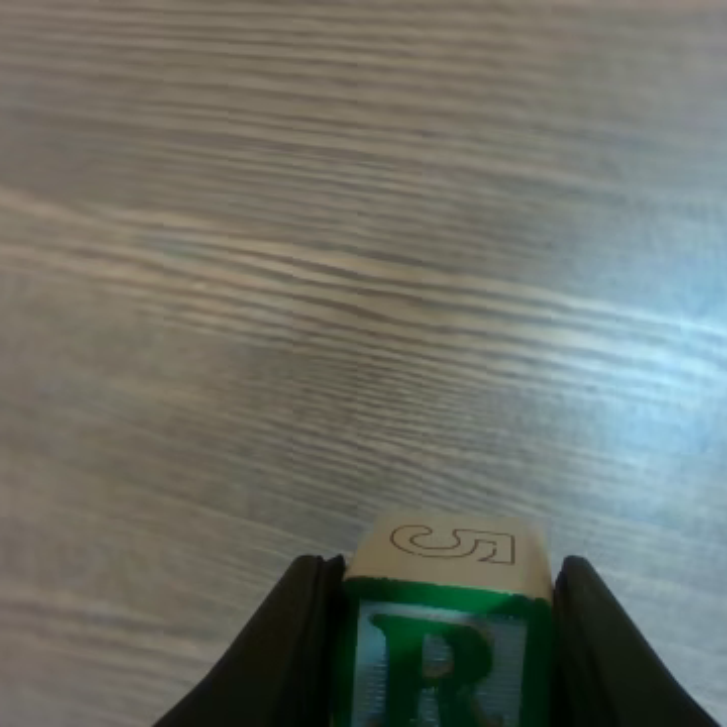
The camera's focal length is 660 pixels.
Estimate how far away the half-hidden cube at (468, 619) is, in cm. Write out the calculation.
Physical size ≈ 2.7 cm
Edge pixels: (346, 619), (550, 619)
Size in the image = 550 − 346 = 204 px
Distance from the camera = focal length × physical size / size in the image = 660 × 2.7 / 204 = 8.7 cm
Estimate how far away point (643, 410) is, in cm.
24.0
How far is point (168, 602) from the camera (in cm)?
27.0
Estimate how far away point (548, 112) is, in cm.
24.5
